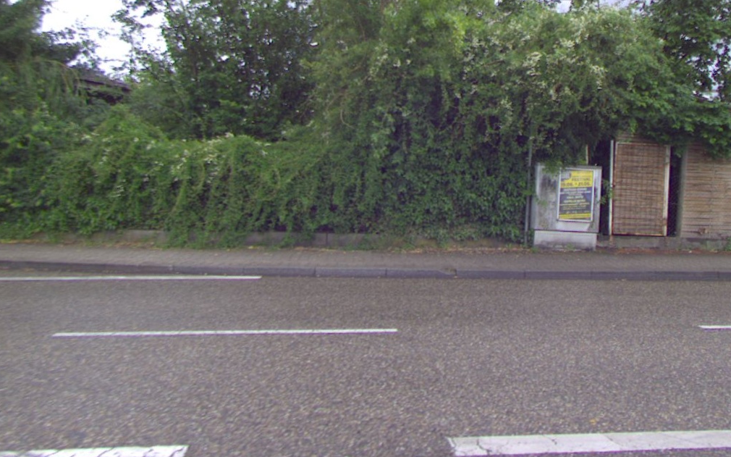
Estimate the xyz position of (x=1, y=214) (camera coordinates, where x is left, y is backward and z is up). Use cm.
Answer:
(651, -1317, 26)

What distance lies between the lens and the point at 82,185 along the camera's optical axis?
45.1 feet

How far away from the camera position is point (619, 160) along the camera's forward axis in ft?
41.7

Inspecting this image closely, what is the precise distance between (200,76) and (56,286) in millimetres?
7741

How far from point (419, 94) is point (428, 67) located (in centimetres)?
47

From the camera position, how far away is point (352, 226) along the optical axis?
12.4 metres

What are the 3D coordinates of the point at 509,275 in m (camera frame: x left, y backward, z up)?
(-2.03, -10.16, -0.63)

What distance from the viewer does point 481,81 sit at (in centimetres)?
1156

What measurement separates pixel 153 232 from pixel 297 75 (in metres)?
5.20

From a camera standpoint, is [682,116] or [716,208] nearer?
[682,116]

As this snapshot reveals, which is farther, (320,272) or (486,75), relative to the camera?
(486,75)

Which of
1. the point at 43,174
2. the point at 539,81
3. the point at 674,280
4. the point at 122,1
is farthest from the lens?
the point at 122,1

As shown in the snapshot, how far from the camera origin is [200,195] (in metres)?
12.6

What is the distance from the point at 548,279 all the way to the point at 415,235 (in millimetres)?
3013

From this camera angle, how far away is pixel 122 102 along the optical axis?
13.9 m

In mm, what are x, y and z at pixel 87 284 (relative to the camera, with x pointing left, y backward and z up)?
(3376, -8982, -635)

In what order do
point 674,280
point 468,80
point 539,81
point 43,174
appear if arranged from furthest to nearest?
point 43,174, point 468,80, point 539,81, point 674,280

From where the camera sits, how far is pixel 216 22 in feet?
54.2

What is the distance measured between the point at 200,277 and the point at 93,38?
654cm

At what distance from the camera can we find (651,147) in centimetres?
1274

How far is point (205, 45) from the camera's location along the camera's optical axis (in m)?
17.3

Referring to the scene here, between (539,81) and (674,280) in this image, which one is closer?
(674,280)

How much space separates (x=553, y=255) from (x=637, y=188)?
2.51 meters
